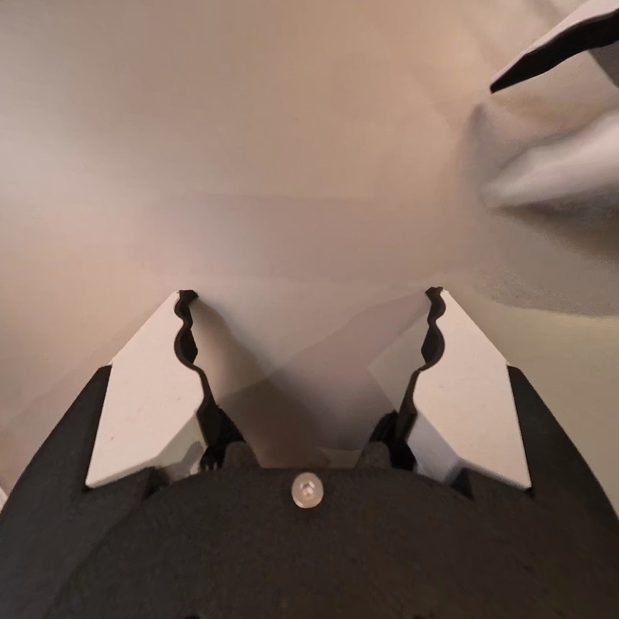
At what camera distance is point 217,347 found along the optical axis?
14.1 cm

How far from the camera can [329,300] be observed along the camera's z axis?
5.69 inches

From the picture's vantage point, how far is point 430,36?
0.17m

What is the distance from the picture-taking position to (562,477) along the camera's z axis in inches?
2.15

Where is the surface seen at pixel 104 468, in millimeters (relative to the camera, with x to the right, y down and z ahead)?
(-44, 34, 56)

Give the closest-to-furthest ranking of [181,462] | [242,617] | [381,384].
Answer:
[242,617] → [181,462] → [381,384]

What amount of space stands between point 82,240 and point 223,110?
4.57 inches

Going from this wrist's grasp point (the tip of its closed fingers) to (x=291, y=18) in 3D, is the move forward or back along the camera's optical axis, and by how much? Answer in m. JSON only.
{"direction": "forward", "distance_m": 0.023}

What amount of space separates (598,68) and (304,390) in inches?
10.75

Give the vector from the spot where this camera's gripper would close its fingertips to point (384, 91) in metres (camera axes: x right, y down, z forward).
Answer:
(0.047, -0.123, 0.013)

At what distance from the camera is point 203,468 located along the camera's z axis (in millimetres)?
130

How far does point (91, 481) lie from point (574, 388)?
20.0 cm

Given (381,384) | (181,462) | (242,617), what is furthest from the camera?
(381,384)

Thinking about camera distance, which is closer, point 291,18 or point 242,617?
point 242,617

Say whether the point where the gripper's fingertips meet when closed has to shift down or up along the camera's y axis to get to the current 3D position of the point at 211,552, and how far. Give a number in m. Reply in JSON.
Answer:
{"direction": "down", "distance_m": 0.055}

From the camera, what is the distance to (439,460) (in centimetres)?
6.1

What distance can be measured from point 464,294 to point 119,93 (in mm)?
246

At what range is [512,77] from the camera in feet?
0.47

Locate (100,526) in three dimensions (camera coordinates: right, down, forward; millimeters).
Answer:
(-38, 40, 48)

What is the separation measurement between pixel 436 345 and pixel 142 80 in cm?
23.4

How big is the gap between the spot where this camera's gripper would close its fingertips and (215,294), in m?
0.05

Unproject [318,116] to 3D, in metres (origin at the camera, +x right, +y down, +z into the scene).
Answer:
(0.006, -0.121, 0.163)

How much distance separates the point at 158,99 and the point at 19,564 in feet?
0.72

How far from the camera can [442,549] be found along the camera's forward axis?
42mm

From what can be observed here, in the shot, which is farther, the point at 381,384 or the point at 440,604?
the point at 381,384

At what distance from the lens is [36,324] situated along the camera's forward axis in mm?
143
